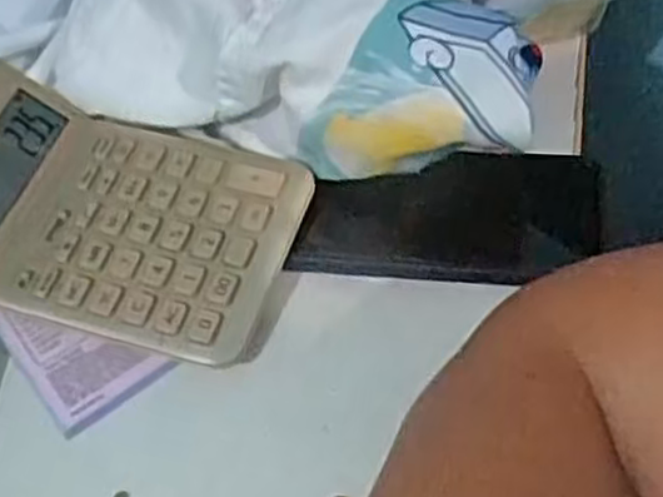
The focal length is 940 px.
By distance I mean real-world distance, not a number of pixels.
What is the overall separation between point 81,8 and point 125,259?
0.140 meters

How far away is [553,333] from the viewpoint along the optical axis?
305 millimetres

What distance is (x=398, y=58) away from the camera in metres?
0.397

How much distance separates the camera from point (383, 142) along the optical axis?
0.408m

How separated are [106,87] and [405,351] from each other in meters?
0.202

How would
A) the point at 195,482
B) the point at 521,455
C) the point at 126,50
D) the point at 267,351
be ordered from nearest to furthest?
1. the point at 521,455
2. the point at 195,482
3. the point at 267,351
4. the point at 126,50

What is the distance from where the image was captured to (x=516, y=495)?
0.270 meters

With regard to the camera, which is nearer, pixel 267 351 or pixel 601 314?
pixel 601 314

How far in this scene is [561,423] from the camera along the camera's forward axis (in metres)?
0.286

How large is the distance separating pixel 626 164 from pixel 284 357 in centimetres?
39.8

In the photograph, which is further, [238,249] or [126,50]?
[126,50]

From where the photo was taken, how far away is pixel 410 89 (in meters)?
0.394

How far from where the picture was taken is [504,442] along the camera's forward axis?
0.280 metres

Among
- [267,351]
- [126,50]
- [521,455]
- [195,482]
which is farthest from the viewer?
[126,50]

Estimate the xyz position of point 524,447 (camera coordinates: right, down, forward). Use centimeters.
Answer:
(5.6, 5.7, 28.0)

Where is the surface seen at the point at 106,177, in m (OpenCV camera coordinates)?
(-0.106, -0.034, 0.444)

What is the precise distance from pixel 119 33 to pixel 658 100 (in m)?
0.400

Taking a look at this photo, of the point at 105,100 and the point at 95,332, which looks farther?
the point at 105,100

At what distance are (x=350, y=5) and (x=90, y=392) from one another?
0.200 m

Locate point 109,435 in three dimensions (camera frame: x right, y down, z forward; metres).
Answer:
(-0.089, 0.074, 0.385)

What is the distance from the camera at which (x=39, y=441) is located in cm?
38.6

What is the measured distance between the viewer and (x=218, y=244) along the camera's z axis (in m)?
0.414
